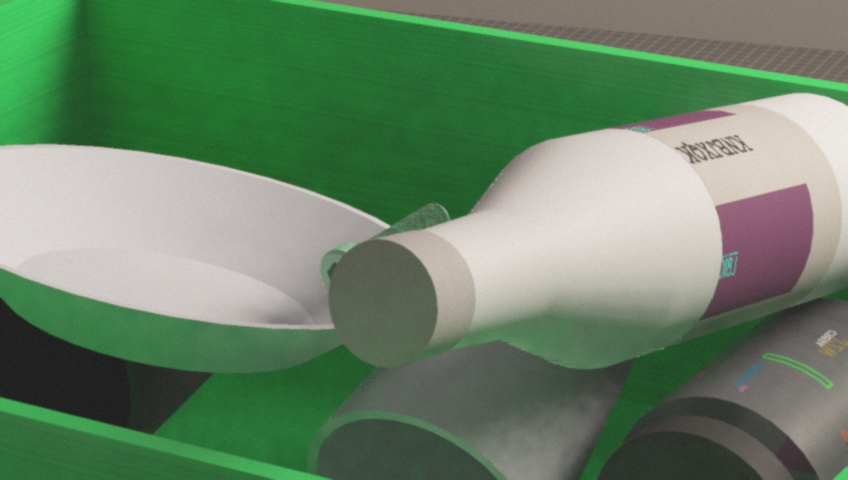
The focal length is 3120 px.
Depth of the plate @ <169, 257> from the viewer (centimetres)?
About 92.7 cm.
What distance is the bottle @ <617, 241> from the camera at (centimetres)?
About 77.0 cm from the camera.
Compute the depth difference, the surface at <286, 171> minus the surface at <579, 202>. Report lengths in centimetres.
27.8 cm, approximately.
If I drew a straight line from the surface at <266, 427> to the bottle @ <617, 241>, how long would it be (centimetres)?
They're about 25.2 cm apart.
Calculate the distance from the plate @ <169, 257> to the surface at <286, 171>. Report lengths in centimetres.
Estimated: 12.7 cm.
